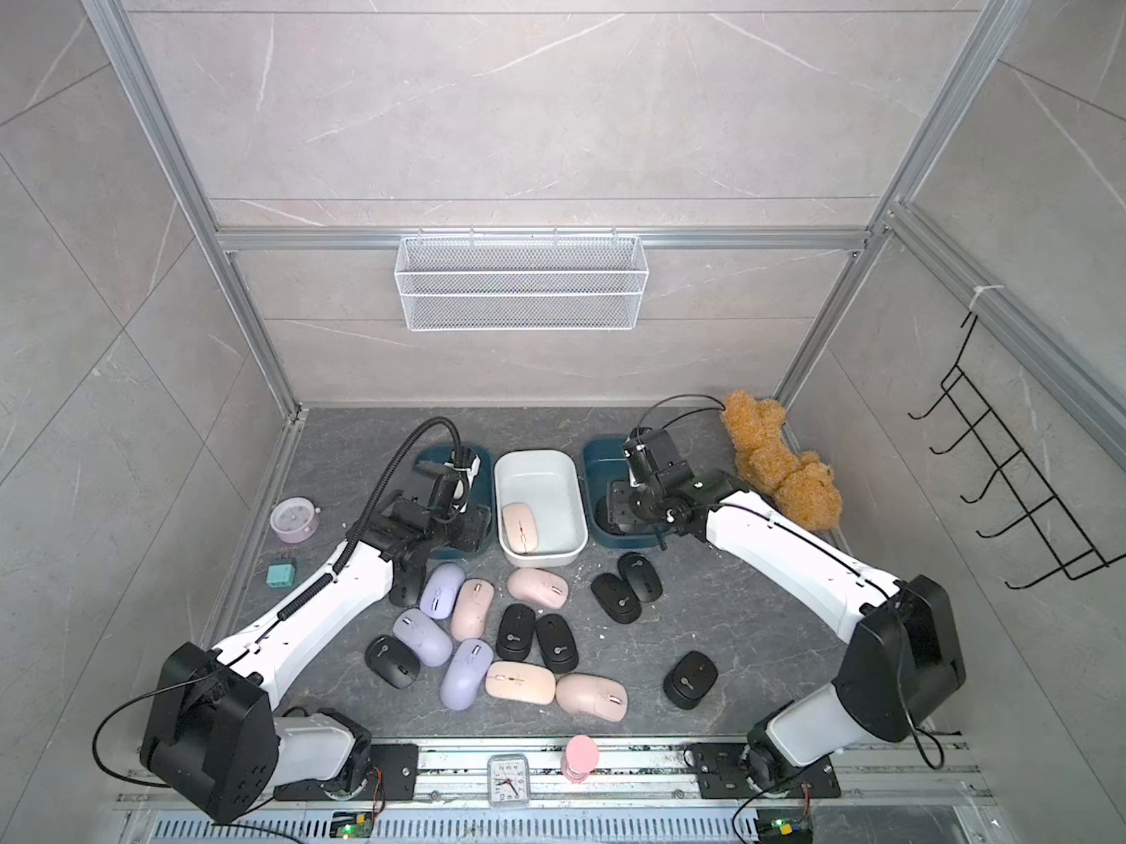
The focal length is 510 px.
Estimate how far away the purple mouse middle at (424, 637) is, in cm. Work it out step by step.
True size ≈ 11.4 cm
Edge pixels: (403, 610), (445, 664)
Apparent size = sqrt((445 - 403)^2 + (664 - 610)^2) = 68 px
Distance from the camera = focal length * true size / apparent size = 510 * 11.4 / 68 = 85.5 cm
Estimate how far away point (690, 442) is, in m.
1.161
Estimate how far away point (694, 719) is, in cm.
80.3
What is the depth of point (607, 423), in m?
1.201
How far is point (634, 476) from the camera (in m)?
0.694
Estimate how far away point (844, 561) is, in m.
0.490
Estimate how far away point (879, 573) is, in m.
0.476
